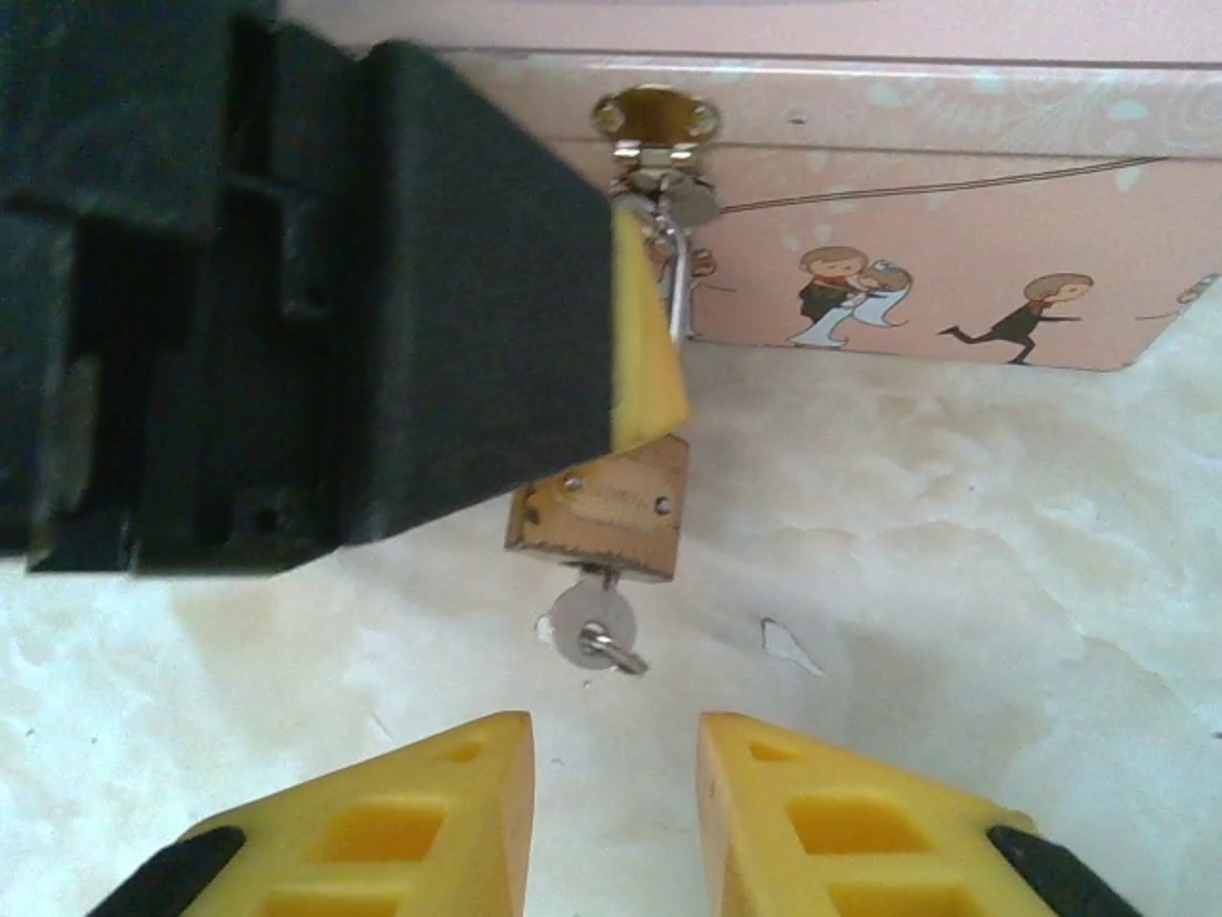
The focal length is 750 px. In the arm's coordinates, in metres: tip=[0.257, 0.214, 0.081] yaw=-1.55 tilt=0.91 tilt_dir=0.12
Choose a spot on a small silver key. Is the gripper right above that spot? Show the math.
Small silver key: at (587, 623)
Where the gripper would land: (657, 781)
Gap right in the image ≈ -0.008 m
Gap up in the image ≈ 0.022 m
Image right, in the arm's axes = (cos(yaw), sin(yaw)) = (cos(-1.55), sin(-1.55)) = (0.021, -1.000)
Image up, in the arm's axes = (-sin(yaw), cos(yaw)) = (1.000, 0.021)
Move = gap right · image right + gap up · image up = -0.008 · (0.021, -1.000) + 0.022 · (1.000, 0.021) = (0.022, 0.008) m
New position = tip + move = (0.257, 0.214) + (0.022, 0.008) = (0.279, 0.222) m
Length of the move = √(0.022² + 0.008²) = 0.023 m
Lined up (within 0.02 m)? 0.023 ≥ 0.02, so no
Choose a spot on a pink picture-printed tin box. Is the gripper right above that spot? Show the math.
Pink picture-printed tin box: at (993, 211)
Where the gripper would land: (657, 781)
Gap right in the image ≈ 0.071 m
Gap up in the image ≈ 0.098 m
Image right, in the arm's axes = (cos(yaw), sin(yaw)) = (cos(-1.55), sin(-1.55)) = (0.021, -1.000)
Image up, in the arm's axes = (-sin(yaw), cos(yaw)) = (1.000, 0.021)
Move = gap right · image right + gap up · image up = 0.071 · (0.021, -1.000) + 0.098 · (1.000, 0.021) = (0.099, -0.069) m
New position = tip + move = (0.257, 0.214) + (0.099, -0.069) = (0.356, 0.145) m
Length of the move = √(0.099² + (-0.069)²) = 0.121 m
Lined up (within 0.02 m)? 0.121 ≥ 0.02, so no
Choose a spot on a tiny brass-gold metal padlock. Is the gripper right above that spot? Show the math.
Tiny brass-gold metal padlock: at (598, 507)
Where the gripper would land: (657, 781)
Gap right in the image ≈ -0.004 m
Gap up in the image ≈ 0.039 m
Image right, in the arm's axes = (cos(yaw), sin(yaw)) = (cos(-1.55), sin(-1.55)) = (0.021, -1.000)
Image up, in the arm's axes = (-sin(yaw), cos(yaw)) = (1.000, 0.021)
Move = gap right · image right + gap up · image up = -0.004 · (0.021, -1.000) + 0.039 · (1.000, 0.021) = (0.039, 0.005) m
New position = tip + move = (0.257, 0.214) + (0.039, 0.005) = (0.296, 0.219) m
Length of the move = √(0.039² + 0.005²) = 0.039 m
Lined up (within 0.02 m)? 0.039 ≥ 0.02, so no
